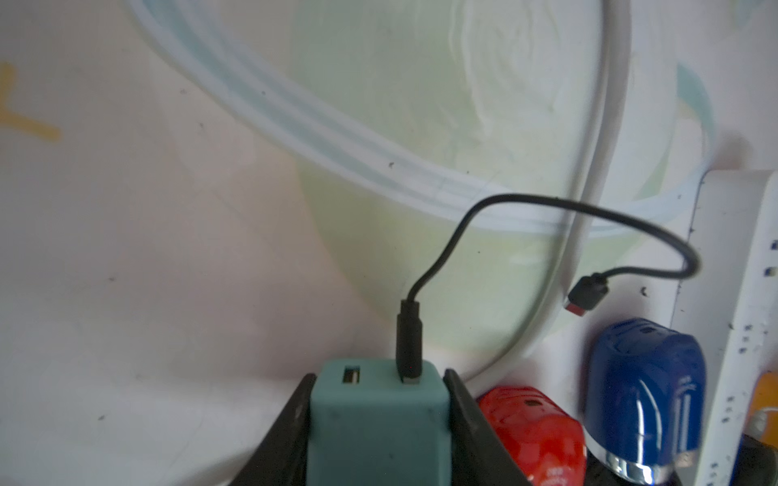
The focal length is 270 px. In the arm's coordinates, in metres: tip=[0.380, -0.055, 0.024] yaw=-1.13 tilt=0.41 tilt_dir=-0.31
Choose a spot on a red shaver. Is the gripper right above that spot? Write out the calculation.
Red shaver: at (535, 429)
Spot straight below the gripper: (380, 389)
Gap right in the image ≈ 0.062 m
Gap up in the image ≈ -0.025 m
Image right, in the arm's axes = (cos(yaw), sin(yaw)) = (cos(-1.13), sin(-1.13)) = (0.427, -0.904)
Image up, in the arm's axes = (-sin(yaw), cos(yaw)) = (0.904, 0.427)
Move = gap right × image right + gap up × image up = 0.062 × (0.427, -0.904) + (-0.025) × (0.904, 0.427) = (0.004, -0.067) m
Target = tip + move = (0.380, -0.055) + (0.004, -0.067) = (0.384, -0.122) m
Length of the move = √(0.004² + (-0.067)²) = 0.067 m
Lined up (within 0.02 m)? 0.067 ≥ 0.02, so no
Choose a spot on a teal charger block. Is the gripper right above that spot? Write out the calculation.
Teal charger block: at (378, 420)
Spot straight below the gripper: (380, 389)
Gap right in the image ≈ -0.006 m
Gap up in the image ≈ 0.008 m (as if seen from straight overhead; perspective puts the point's pixel below the landing spot)
Image right, in the arm's axes = (cos(yaw), sin(yaw)) = (cos(-1.13), sin(-1.13)) = (0.427, -0.904)
Image up, in the arm's axes = (-sin(yaw), cos(yaw)) = (0.904, 0.427)
Move = gap right × image right + gap up × image up = -0.006 × (0.427, -0.904) + 0.008 × (0.904, 0.427) = (0.005, 0.009) m
Target = tip + move = (0.380, -0.055) + (0.005, 0.009) = (0.385, -0.046) m
Length of the move = √(0.005² + 0.009²) = 0.010 m
Lined up (within 0.02 m)? 0.010 < 0.02, so yes
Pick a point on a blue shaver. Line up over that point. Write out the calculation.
Blue shaver: at (644, 395)
Spot straight below the gripper: (380, 389)
Gap right in the image ≈ 0.125 m
Gap up in the image ≈ -0.025 m
Image right, in the arm's axes = (cos(yaw), sin(yaw)) = (cos(-1.13), sin(-1.13)) = (0.427, -0.904)
Image up, in the arm's axes = (-sin(yaw), cos(yaw)) = (0.904, 0.427)
Move = gap right × image right + gap up × image up = 0.125 × (0.427, -0.904) + (-0.025) × (0.904, 0.427) = (0.031, -0.124) m
Target = tip + move = (0.380, -0.055) + (0.031, -0.124) = (0.411, -0.179) m
Length of the move = √(0.031² + (-0.124)²) = 0.128 m
Already lined up (within 0.02 m)? 0.128 ≥ 0.02, so no
